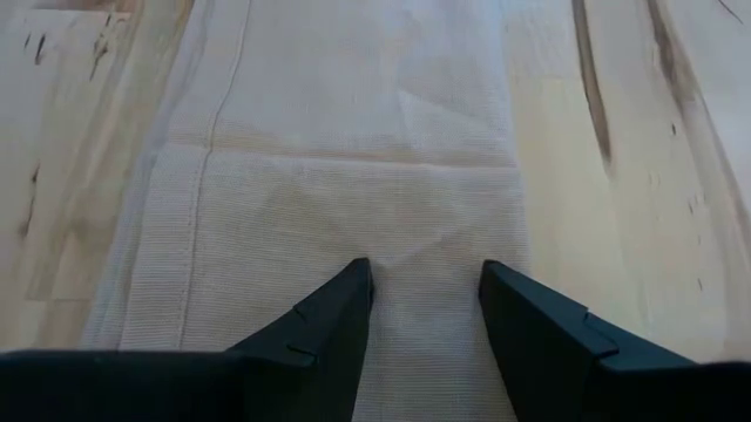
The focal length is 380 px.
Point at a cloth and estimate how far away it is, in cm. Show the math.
Location: (332, 144)
Endpoints: (123, 210), (522, 210)
Size in the image = 522 - 123 = 399 px
Physical size: about 11.8 cm
Distance = focal length * physical size / size in the image = 380 * 11.8 / 399 = 11.2 cm
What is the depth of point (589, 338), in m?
0.062
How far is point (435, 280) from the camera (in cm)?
10.4
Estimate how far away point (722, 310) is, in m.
0.105
